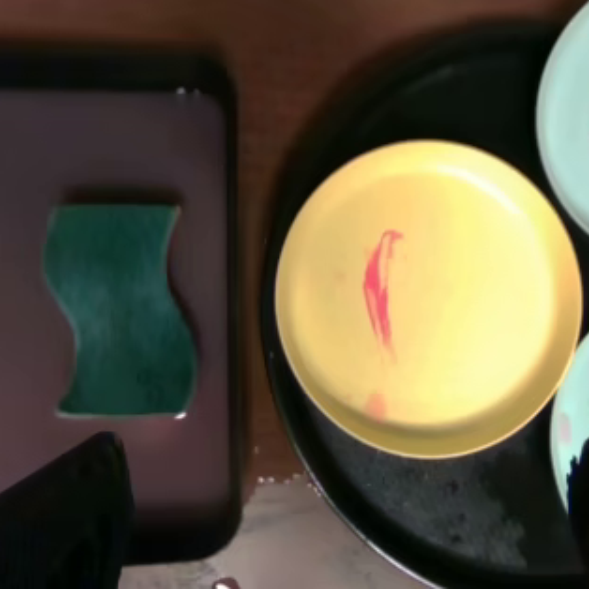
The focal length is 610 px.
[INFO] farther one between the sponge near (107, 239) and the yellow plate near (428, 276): The yellow plate.
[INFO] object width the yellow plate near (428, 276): 7.2 in.
